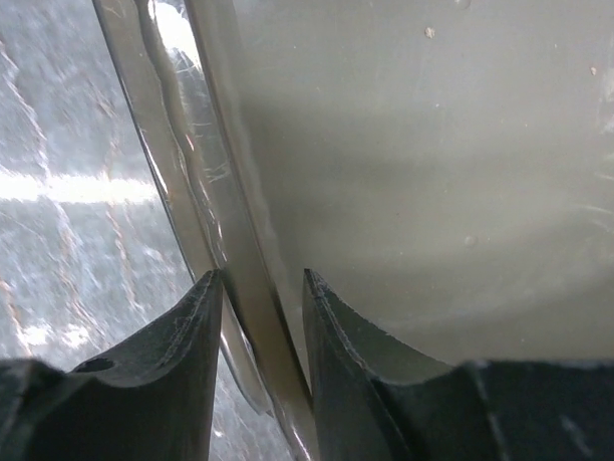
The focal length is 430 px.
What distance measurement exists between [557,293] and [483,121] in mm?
103

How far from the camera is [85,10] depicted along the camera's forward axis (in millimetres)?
169

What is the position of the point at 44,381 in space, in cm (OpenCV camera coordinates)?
(-2.2, 1.3, 3.5)

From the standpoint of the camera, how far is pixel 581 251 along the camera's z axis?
0.777ft

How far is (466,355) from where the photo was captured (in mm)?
234

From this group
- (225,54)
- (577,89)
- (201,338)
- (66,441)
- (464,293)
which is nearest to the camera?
(66,441)

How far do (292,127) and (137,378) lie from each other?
151 millimetres

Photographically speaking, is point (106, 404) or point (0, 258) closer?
point (106, 404)

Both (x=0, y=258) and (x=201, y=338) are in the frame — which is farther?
(x=0, y=258)

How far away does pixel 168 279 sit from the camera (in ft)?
0.721

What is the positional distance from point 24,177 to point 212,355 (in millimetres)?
141

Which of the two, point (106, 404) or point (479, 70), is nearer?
point (106, 404)

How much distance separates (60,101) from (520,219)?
8.89 inches

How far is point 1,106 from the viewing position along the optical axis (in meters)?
0.175

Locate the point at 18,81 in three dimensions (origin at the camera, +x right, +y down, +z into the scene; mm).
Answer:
(-123, -64, 173)

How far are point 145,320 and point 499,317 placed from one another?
0.619 ft

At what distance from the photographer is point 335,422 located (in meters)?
0.081

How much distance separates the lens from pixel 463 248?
22.9 cm

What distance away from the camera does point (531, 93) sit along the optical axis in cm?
20.4

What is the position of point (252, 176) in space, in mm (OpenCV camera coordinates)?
(-26, -25, 201)

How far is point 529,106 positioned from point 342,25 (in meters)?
0.094

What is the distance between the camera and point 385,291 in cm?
23.0

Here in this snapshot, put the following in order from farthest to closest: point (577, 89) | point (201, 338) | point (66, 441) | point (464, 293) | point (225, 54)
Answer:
point (464, 293) > point (577, 89) > point (225, 54) > point (201, 338) > point (66, 441)
